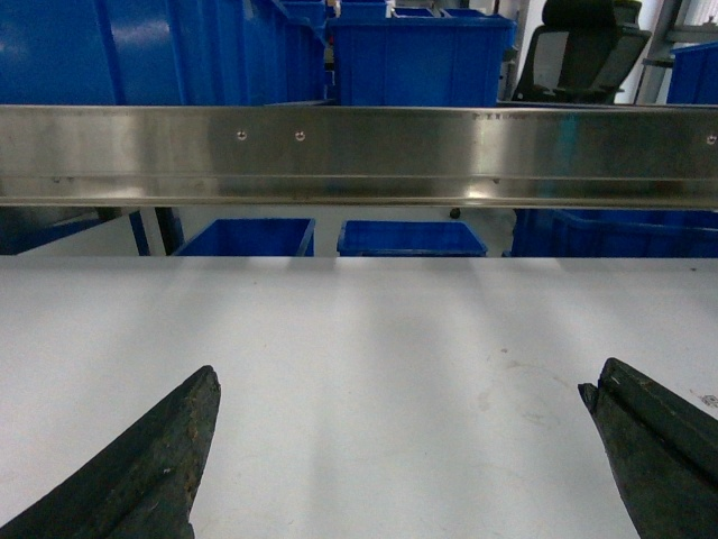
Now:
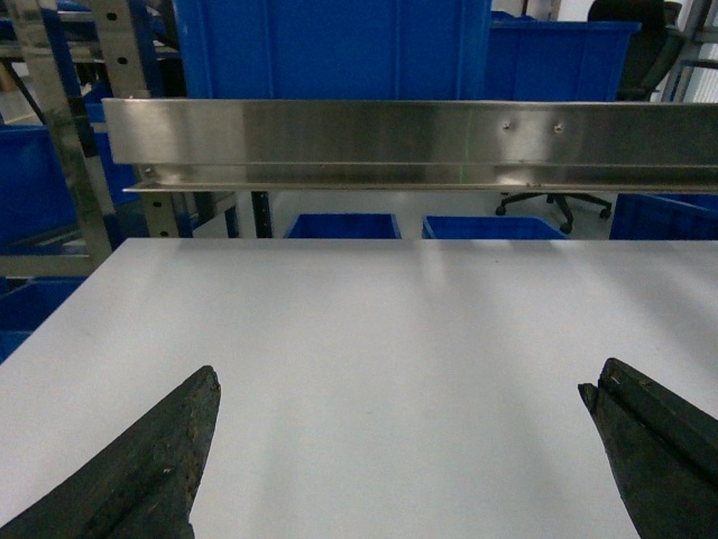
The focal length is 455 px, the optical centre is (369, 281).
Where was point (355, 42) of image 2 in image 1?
[54, 41]
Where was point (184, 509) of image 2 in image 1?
on the gripper
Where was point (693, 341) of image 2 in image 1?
[403, 380]
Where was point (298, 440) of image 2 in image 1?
out of view
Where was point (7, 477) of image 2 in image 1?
out of view
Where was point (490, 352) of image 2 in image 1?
[158, 393]
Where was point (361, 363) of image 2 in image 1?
out of view
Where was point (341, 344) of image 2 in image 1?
out of view
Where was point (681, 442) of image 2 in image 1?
on the gripper
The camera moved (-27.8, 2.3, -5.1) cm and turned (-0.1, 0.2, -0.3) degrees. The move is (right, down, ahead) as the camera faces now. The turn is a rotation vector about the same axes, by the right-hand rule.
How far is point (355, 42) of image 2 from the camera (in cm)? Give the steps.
Same point in image 1: (54, 41)
Lens distortion: small
With the camera's turn undone = (54, 41) rotated by (0.1, -0.2, 0.3) degrees = (53, 38)
Disparity in x = 53 − 355 = -302 px
Pixels from centre = 53 − 369 = -316 px
Depth = (focal length × move right − pixels from centre × move ahead) ÷ disparity = (455 × (-27.8) − (-316) × (-5.1)) ÷ (-302) = (-12649 − 1611.6) ÷ (-302) = -14260.6 ÷ (-302) = 47.2 cm
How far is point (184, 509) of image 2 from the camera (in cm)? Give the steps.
Same point in image 1: it moves with the camera, so can't triangulate
Depth ≈ 8.5 cm
